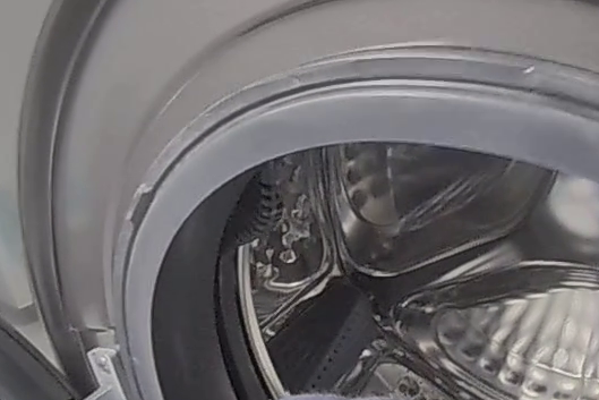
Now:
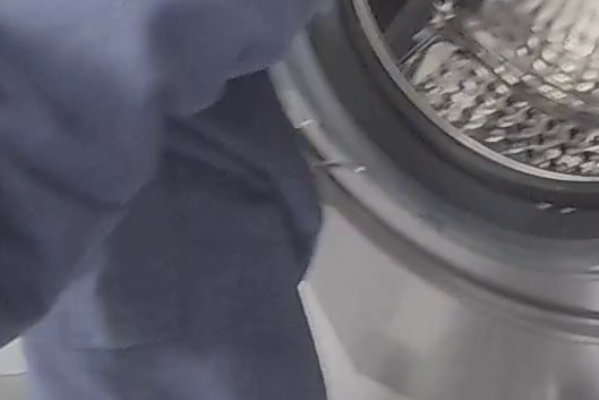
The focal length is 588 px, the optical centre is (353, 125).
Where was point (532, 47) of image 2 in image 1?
[496, 373]
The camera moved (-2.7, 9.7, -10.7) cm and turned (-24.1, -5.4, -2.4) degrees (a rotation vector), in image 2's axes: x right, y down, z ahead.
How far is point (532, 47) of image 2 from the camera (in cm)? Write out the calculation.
In image 1: (496, 373)
Lens distortion: too large to triangulate
Depth: about 65.8 cm
